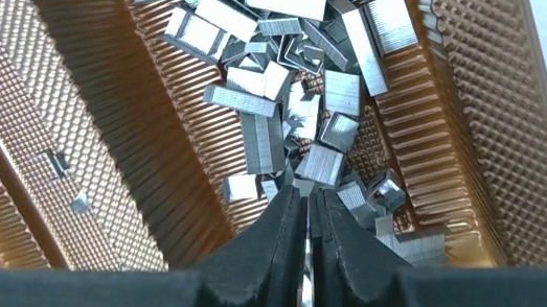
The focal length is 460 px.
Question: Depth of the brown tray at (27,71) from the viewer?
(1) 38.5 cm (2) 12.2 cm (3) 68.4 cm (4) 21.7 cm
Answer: (2) 12.2 cm

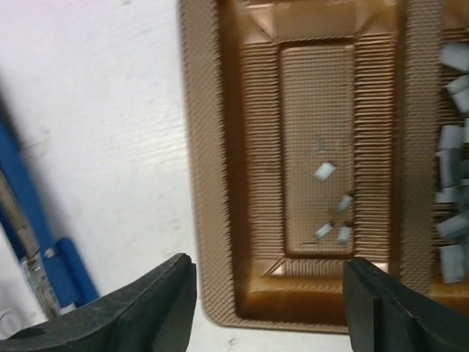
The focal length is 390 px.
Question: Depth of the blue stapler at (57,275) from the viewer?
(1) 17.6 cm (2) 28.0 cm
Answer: (2) 28.0 cm

